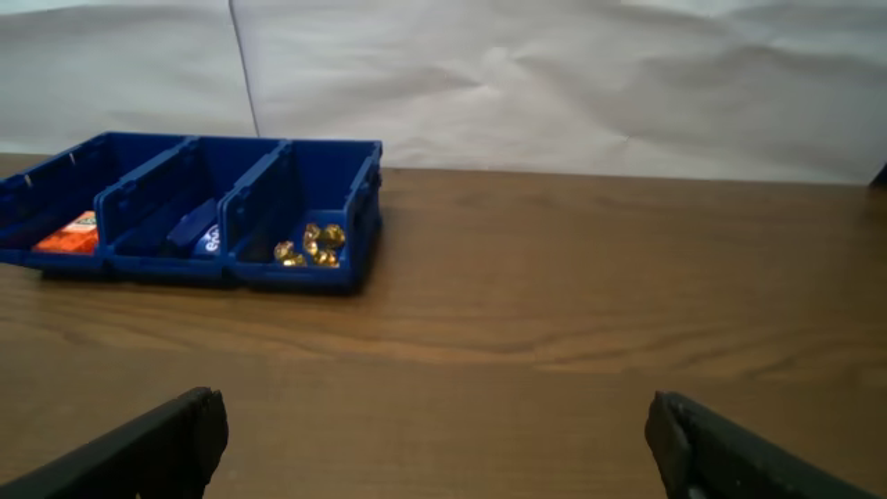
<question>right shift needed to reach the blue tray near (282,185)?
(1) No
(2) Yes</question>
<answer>(1) No</answer>
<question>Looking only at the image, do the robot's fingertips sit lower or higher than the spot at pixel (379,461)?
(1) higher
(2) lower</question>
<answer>(1) higher</answer>
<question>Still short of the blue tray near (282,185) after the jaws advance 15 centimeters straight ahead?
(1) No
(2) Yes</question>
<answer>(2) Yes</answer>
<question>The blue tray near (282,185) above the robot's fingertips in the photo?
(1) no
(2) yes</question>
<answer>(2) yes</answer>
